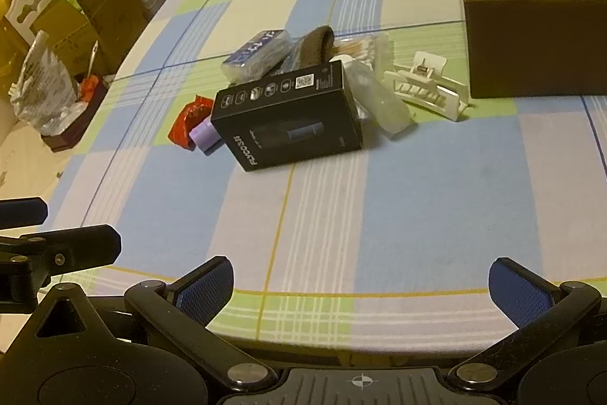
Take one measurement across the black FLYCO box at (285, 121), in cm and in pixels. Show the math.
True span: about 8.6 cm
Opposite edges: (274, 76), (296, 162)
Apparent span = sqrt((296 - 274)^2 + (162 - 76)^2) = 89 px
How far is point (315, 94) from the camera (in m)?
0.323
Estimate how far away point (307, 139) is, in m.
0.360
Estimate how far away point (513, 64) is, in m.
0.339
